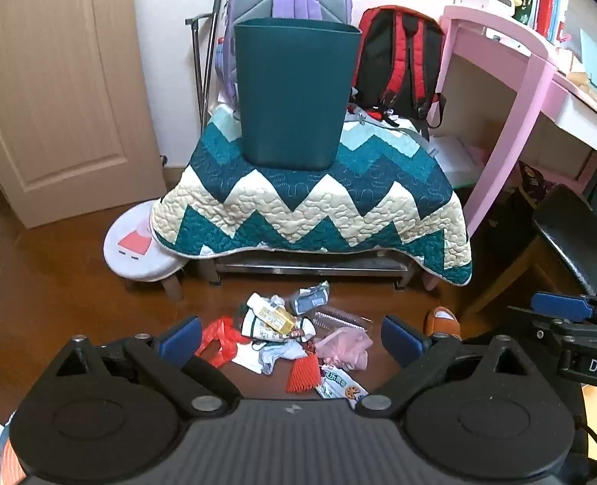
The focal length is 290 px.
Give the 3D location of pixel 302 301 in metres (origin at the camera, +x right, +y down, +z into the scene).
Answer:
(0.012, 0.160, 0.775)

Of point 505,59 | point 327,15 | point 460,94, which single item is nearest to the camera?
point 505,59

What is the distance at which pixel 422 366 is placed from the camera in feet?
0.240

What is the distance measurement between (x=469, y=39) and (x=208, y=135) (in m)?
0.770

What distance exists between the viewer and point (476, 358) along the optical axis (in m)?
0.076

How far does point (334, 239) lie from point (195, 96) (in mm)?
687

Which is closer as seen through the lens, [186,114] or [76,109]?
[76,109]

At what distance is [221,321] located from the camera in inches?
26.49

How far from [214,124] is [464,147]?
0.868 m

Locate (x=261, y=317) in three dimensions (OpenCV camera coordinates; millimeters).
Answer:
(-93, 187, 700)

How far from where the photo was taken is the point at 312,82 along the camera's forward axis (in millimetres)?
425

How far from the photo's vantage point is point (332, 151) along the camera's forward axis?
21.70 inches

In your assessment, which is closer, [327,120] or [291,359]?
[327,120]

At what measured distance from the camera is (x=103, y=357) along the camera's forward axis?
76 millimetres

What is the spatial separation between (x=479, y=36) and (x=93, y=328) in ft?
4.513

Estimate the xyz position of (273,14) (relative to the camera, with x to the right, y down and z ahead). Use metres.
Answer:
(-0.054, -0.529, 0.515)

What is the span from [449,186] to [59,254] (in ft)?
4.302

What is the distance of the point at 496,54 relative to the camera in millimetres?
458

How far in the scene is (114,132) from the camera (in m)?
0.787

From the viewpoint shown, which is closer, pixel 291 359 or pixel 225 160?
pixel 225 160

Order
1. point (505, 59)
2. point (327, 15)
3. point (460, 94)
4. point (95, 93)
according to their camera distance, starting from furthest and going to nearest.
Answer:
point (460, 94) → point (95, 93) → point (327, 15) → point (505, 59)

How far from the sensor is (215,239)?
24.66 inches

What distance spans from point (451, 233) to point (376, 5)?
27.39 inches
